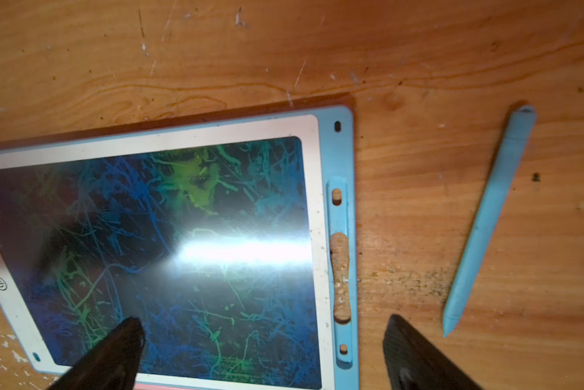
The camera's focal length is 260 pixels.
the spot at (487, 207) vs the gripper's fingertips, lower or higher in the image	higher
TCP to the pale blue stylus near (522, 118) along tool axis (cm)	4.8
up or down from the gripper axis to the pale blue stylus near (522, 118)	up
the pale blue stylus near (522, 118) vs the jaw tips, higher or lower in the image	higher
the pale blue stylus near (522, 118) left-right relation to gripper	right
